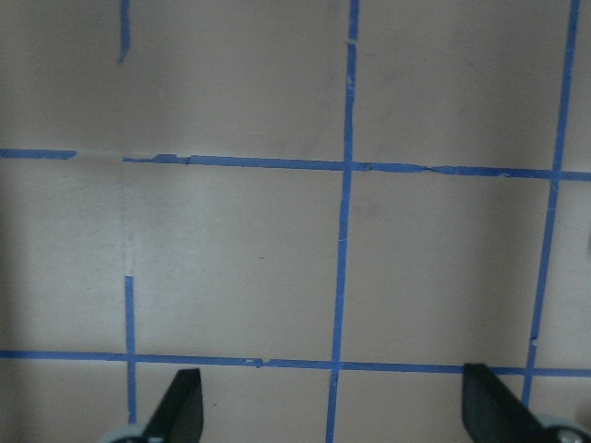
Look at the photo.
Input: Checking: how far is pixel (44, 144) from my camera right now? No need to be exact.
Output: ~47cm
Input: Tell me the distance from the viewpoint to pixel (515, 256). No need to be exact.
Output: ~50cm
Input: Could you check if pixel (0, 177) is closer to the camera than 67cm? (Y/N)
Output: Y
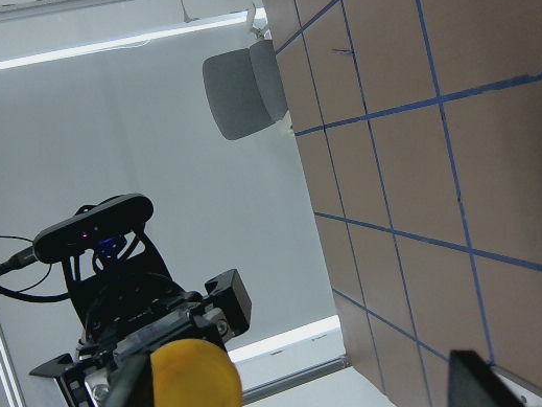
Input: Checking: how far is pixel (257, 39) from my camera right now? No need to be exact.
Output: ~198cm
Input: Tell me the distance from the viewpoint to pixel (299, 67). No need to be exact.
Output: ~125cm
Input: Could you check if pixel (160, 355) is closer to the camera than 10cm? (Y/N)
Output: N
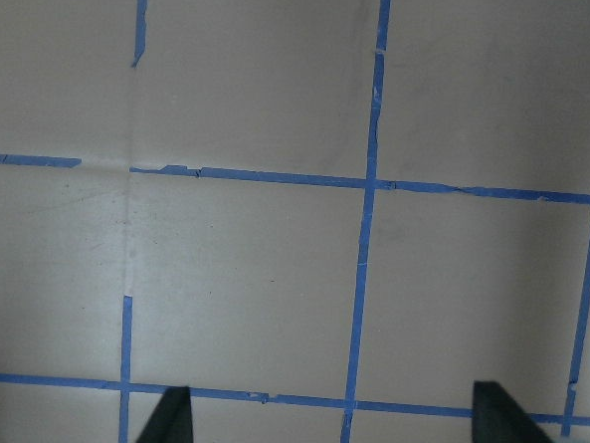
Input: Checking: how far is pixel (283, 8) from my camera right now? No need to be exact.
Output: ~46cm
Input: Tell me the distance from the viewpoint to pixel (90, 253). No need to be exact.
Output: ~49cm
Input: Could you check if pixel (245, 167) is closer to the camera than 74cm? (Y/N)
Output: Y
